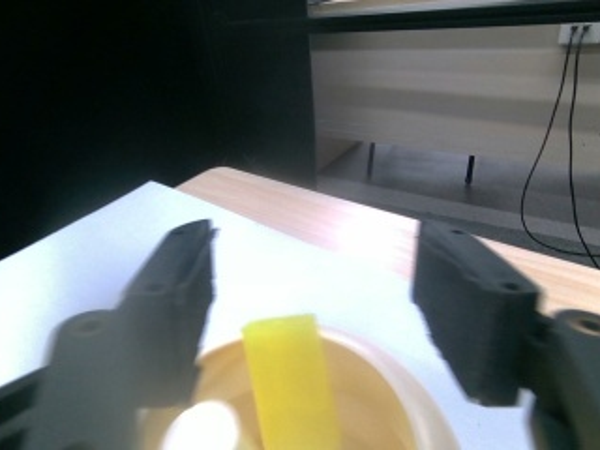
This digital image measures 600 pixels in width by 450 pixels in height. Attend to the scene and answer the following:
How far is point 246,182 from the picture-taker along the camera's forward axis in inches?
19.93

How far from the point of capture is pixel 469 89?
1243 mm

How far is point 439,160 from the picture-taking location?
189.8cm

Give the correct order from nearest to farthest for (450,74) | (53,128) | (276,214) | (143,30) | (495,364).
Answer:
(495,364)
(276,214)
(53,128)
(143,30)
(450,74)

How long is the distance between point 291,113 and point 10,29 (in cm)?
71.5

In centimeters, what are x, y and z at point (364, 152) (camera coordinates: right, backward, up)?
(32.6, -209.1, 36.7)

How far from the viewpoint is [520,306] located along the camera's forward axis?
7.0 centimetres

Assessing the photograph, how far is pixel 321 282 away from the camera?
11.85 inches

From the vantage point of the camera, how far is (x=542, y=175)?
65.46 inches

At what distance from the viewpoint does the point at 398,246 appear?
36.0 cm

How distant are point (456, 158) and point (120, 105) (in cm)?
147.3

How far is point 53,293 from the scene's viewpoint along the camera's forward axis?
0.335 m

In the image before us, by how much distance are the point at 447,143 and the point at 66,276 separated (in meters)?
1.290

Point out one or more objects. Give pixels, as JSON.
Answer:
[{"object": "yellow strip", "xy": [289, 381]}]

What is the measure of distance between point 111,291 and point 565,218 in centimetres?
152.5

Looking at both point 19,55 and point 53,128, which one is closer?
point 19,55

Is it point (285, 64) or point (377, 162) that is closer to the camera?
point (285, 64)

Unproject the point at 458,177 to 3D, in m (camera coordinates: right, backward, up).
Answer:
(0.666, -1.752, 0.202)
